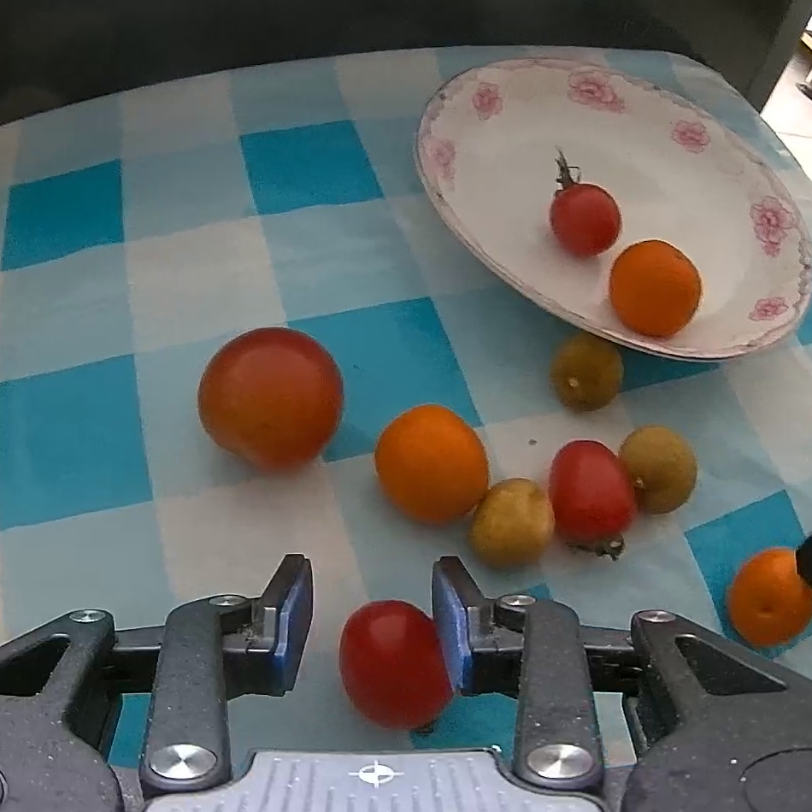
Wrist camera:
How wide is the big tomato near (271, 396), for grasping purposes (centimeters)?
4.2 centimetres.
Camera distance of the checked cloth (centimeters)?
20.8 centimetres.
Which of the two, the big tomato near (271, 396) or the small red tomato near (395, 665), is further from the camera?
The big tomato.
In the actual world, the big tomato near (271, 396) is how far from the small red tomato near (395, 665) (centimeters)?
8.0 centimetres.
